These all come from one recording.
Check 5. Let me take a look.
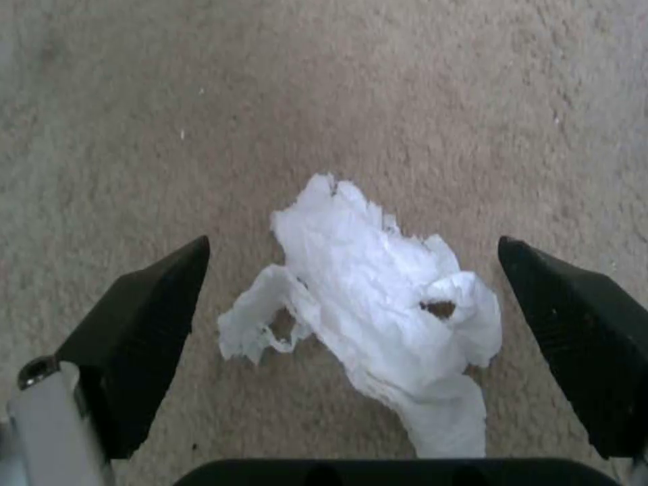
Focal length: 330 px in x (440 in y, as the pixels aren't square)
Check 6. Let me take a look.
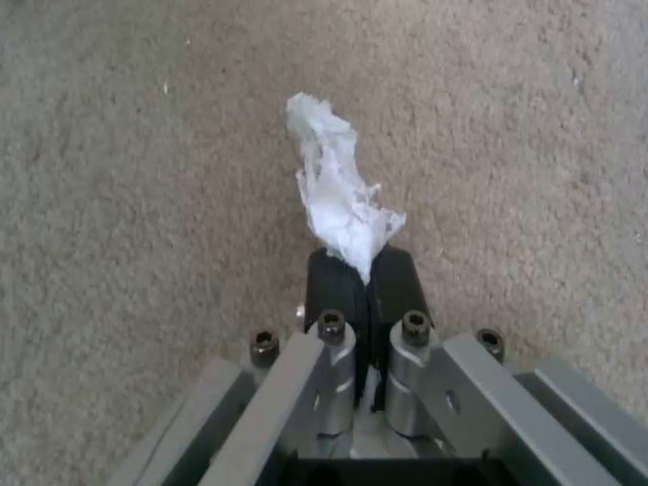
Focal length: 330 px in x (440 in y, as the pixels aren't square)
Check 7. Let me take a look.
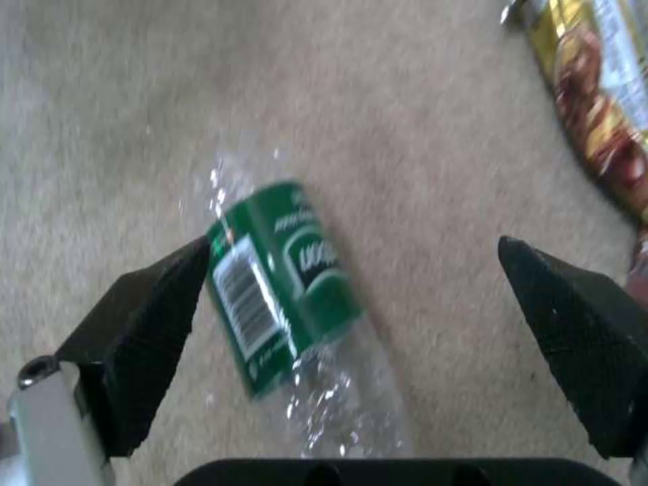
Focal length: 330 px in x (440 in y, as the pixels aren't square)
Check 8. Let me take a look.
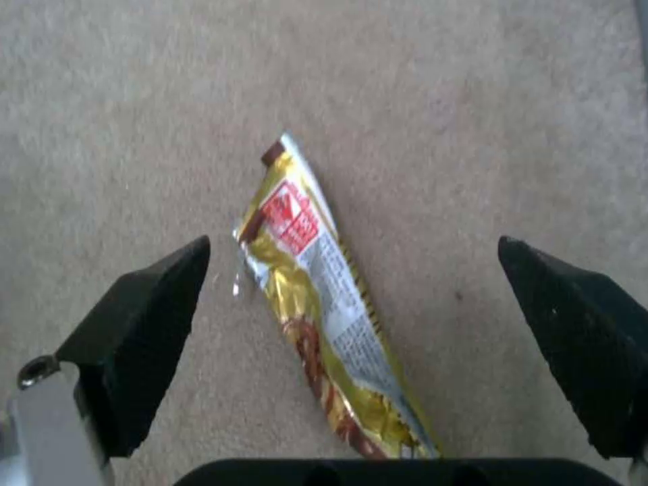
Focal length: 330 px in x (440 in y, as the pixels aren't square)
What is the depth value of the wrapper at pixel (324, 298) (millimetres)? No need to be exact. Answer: 183 mm.
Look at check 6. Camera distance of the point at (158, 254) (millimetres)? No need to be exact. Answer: 123 mm.
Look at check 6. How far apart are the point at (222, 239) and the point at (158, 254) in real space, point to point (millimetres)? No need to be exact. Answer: 24 mm.
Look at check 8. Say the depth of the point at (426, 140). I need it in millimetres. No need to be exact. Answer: 226 mm.
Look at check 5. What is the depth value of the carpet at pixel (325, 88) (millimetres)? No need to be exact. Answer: 156 mm.
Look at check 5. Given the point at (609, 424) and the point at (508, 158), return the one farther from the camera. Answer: The point at (508, 158).
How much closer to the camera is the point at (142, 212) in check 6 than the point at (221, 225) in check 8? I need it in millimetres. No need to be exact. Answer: 84 mm.
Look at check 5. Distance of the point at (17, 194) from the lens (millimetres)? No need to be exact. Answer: 153 mm.
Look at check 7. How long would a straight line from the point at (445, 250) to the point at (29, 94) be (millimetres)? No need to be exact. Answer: 298 mm.
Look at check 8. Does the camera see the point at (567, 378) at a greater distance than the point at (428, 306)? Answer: No.
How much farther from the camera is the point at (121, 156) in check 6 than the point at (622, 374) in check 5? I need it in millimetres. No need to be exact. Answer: 61 mm.
